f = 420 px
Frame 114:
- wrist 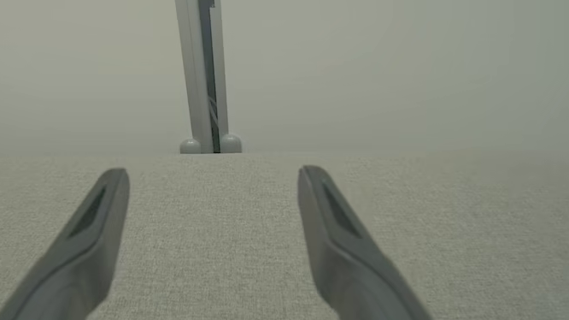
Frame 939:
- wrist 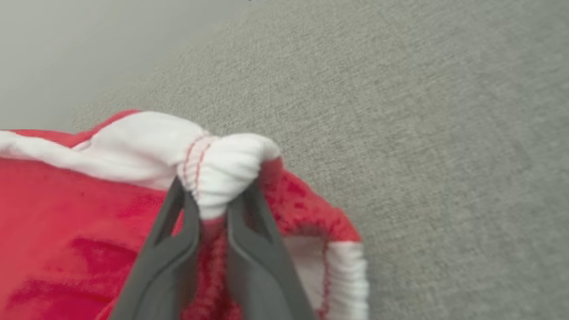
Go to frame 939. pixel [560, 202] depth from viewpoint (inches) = 4.0
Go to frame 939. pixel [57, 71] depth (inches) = 25.0
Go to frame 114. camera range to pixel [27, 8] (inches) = 24.6
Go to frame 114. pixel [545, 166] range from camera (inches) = 18.0
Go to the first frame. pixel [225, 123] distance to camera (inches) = 30.4
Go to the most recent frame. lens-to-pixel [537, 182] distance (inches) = 4.2
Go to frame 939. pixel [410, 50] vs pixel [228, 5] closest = pixel [410, 50]
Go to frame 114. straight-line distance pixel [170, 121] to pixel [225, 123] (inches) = 4.0
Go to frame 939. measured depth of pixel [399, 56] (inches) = 6.4
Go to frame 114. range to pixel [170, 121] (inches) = 29.4
